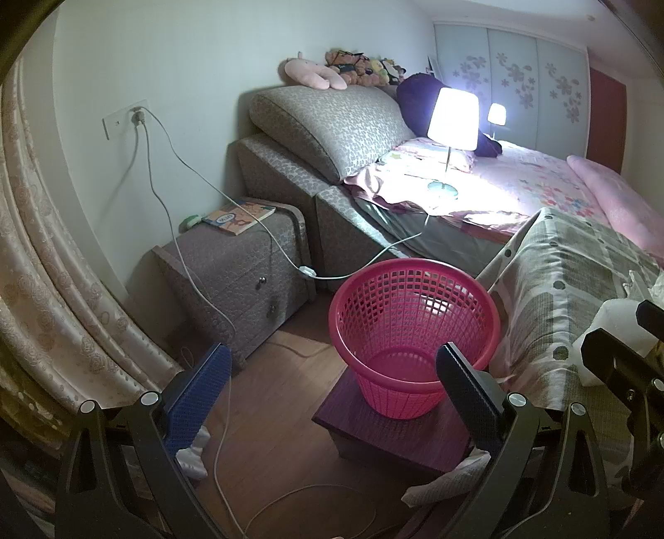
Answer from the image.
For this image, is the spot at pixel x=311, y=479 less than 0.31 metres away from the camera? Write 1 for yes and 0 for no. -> 0
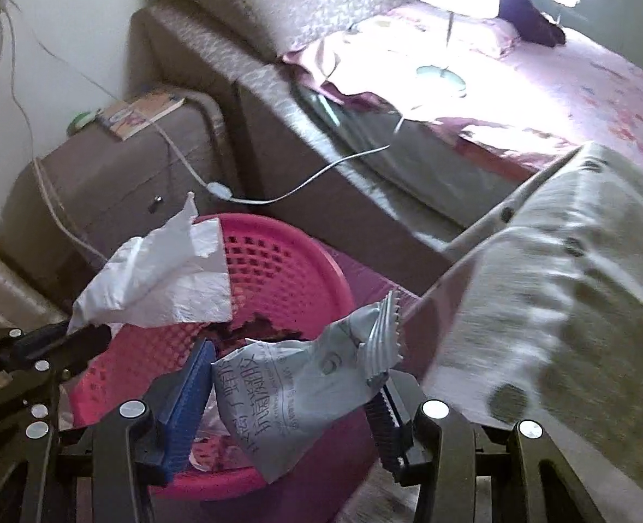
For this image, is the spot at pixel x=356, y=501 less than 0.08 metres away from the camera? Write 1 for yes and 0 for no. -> 0
